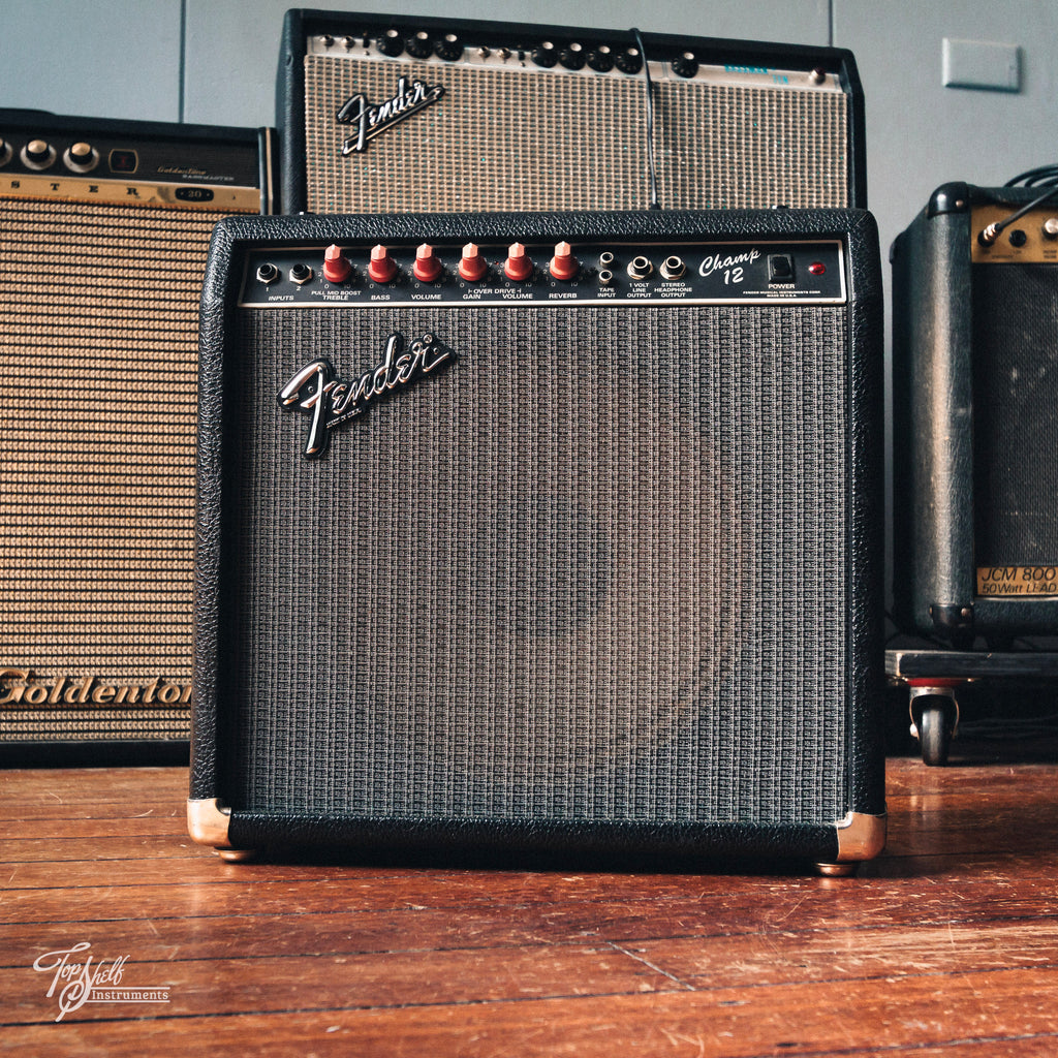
the caster wheel z-depth - 128.2 centimeters
the black cable located at [649, 123] z-depth - 117.0 centimeters
the guitar amplifier located at [542, 533] z-depth - 92.9 centimeters
the amplifier control panel located at [543, 273] z-depth - 94.3 centimeters
